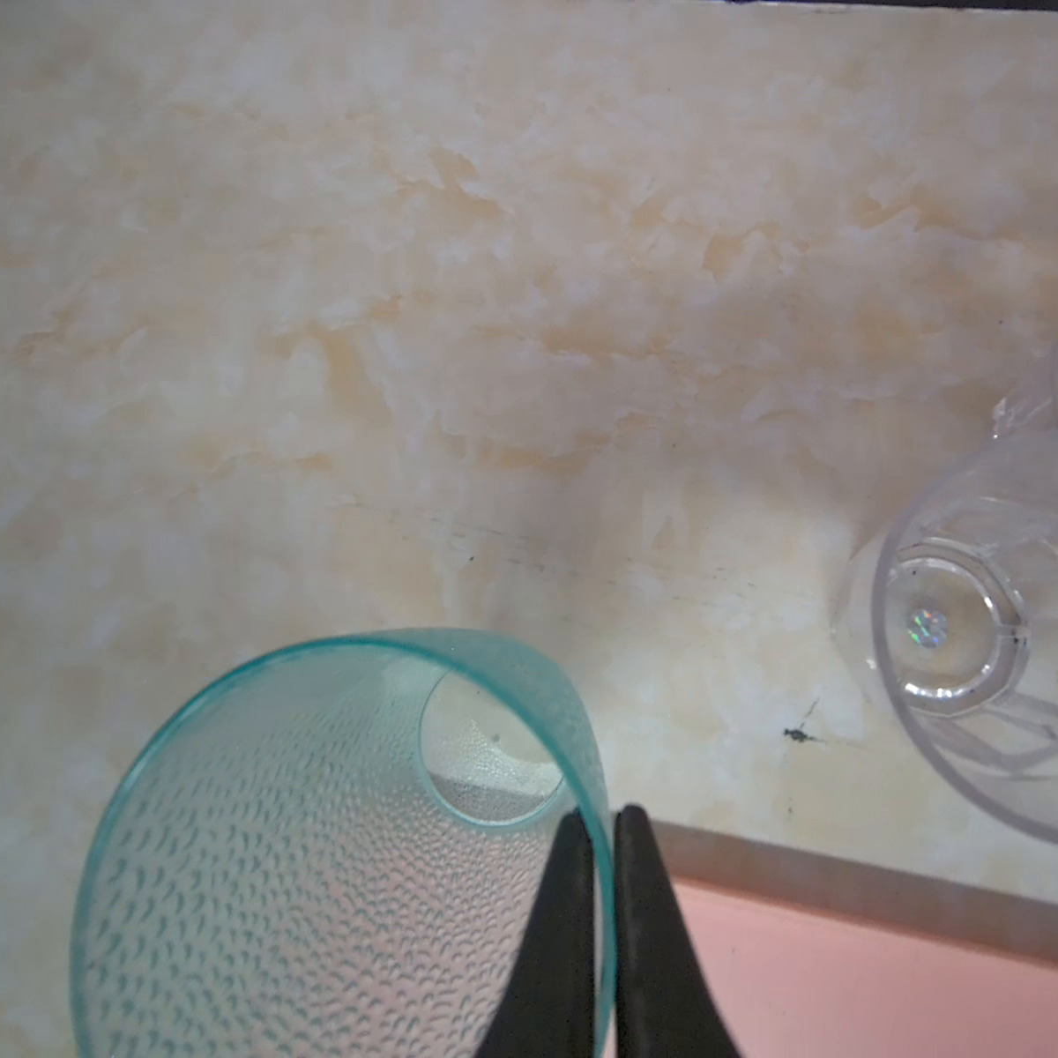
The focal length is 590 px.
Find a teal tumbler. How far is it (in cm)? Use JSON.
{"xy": [266, 945], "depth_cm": 10.7}
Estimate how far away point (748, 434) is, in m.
0.238
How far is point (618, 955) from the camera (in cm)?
6.9
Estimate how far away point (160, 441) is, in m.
0.283
